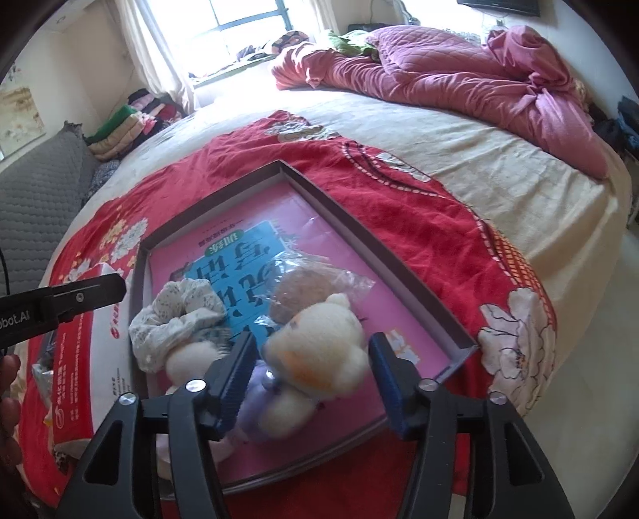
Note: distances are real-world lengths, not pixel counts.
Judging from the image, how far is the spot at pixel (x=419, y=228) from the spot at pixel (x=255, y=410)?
19.5 cm.
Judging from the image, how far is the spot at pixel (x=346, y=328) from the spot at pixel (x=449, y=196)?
19.5 cm.
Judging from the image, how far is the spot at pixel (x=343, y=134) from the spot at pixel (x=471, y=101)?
29.0 cm.
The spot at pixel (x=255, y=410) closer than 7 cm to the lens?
No.
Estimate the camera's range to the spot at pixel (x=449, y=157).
27.8 cm.
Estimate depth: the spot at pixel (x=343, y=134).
39.7 cm.
